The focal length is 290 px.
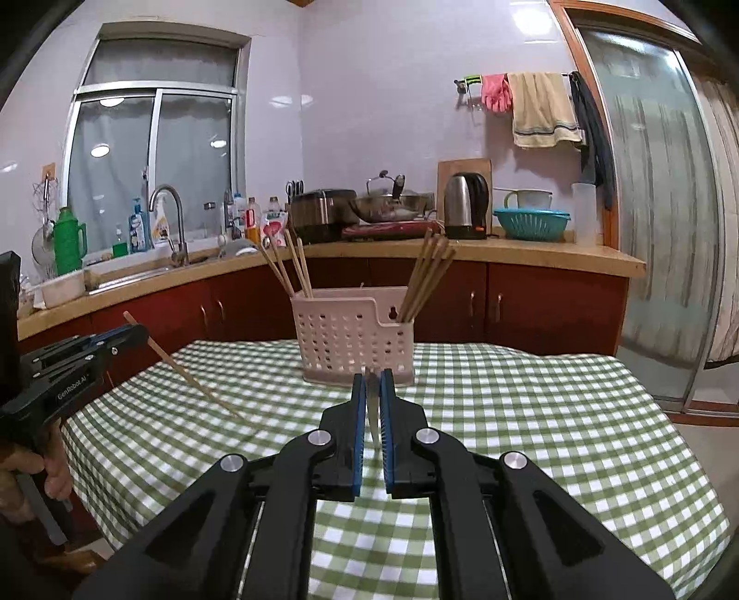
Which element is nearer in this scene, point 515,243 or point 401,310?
point 401,310

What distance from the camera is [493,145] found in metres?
1.012

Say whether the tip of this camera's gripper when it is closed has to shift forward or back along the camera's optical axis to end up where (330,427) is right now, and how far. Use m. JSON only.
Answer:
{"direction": "back", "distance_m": 0.043}

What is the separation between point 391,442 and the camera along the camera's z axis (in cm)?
7.9

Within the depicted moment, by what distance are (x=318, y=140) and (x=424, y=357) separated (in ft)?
5.388

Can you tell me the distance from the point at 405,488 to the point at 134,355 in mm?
874

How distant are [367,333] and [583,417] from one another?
0.343 meters

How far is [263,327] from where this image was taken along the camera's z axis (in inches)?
39.10

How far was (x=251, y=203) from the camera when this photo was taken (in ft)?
4.192

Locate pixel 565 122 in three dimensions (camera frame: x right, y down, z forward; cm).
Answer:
(74.1, -72.6, 71.1)

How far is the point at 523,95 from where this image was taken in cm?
77.7

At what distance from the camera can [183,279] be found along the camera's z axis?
2.343ft

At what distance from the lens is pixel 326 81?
1392mm

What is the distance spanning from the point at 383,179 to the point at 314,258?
38.4cm

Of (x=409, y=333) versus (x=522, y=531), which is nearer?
(x=522, y=531)

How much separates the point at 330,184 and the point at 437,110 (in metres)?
0.792

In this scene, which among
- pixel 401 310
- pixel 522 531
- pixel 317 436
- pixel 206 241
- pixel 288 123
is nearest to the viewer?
pixel 522 531

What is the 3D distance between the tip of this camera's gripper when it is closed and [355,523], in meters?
0.176

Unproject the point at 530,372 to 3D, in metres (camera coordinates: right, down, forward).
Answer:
(0.274, 0.106, 0.429)

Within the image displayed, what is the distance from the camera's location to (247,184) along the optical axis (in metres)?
1.414

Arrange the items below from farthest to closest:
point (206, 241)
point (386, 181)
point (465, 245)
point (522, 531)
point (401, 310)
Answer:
point (206, 241), point (386, 181), point (465, 245), point (401, 310), point (522, 531)

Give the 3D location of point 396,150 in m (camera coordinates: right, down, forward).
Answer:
(0.124, -0.829, 1.296)

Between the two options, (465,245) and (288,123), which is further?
(288,123)

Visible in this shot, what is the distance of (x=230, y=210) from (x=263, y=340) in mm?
768

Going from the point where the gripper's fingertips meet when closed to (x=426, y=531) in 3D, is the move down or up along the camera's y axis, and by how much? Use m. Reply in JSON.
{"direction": "down", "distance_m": 0.156}

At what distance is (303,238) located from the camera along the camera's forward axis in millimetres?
1181

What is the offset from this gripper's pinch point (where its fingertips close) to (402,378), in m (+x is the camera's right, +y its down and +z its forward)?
(0.046, 0.069, 0.304)
